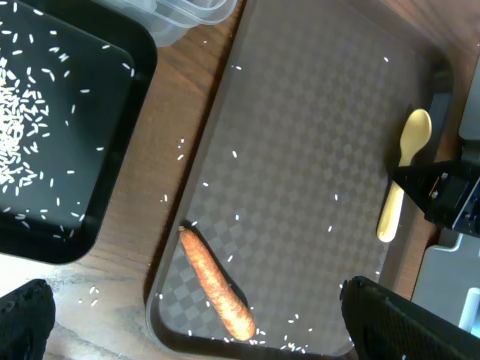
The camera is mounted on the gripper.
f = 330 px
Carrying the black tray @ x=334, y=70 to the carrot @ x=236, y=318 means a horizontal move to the left in the frame.
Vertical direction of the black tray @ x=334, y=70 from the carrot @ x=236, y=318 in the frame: up
